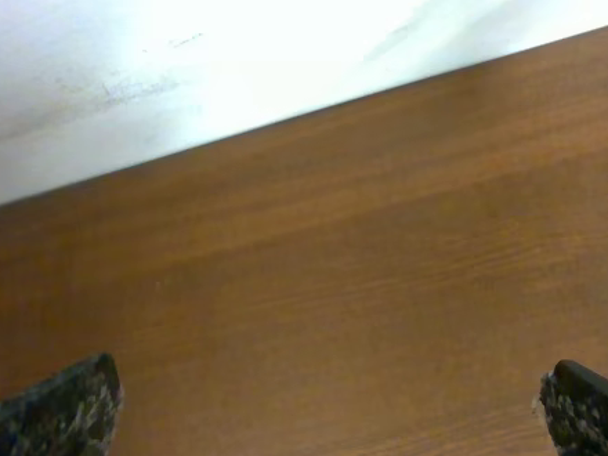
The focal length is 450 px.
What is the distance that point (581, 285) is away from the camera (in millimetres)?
429

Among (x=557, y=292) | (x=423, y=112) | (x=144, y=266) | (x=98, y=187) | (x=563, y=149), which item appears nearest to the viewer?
(x=557, y=292)

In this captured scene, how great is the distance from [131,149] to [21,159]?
0.428 feet

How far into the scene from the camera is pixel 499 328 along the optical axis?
440 mm

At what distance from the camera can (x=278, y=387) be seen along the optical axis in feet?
1.60

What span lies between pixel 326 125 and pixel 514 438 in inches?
15.87

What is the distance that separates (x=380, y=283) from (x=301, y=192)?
0.486 ft

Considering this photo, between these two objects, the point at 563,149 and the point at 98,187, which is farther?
the point at 98,187

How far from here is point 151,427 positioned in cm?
51.5

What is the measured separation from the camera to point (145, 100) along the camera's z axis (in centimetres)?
51.6

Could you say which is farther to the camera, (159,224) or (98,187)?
(98,187)

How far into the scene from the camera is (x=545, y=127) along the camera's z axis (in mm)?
486

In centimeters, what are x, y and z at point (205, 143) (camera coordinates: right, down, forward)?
(-13.0, -11.4, 61.1)

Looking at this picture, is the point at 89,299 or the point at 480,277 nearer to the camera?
the point at 480,277

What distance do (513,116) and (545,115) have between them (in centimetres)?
3.5

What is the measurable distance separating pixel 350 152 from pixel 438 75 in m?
0.15

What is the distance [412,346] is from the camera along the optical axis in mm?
459

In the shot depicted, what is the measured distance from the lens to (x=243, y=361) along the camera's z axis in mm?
507

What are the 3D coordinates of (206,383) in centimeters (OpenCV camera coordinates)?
(-10.7, 17.3, 51.2)

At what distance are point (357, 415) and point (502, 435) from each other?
14.1 cm

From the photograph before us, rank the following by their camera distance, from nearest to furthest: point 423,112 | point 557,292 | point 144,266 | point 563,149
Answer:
point 557,292 → point 563,149 → point 423,112 → point 144,266

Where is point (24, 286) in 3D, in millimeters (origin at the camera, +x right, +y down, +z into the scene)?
(-368, 77, 624)

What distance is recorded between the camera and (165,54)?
1.496 ft
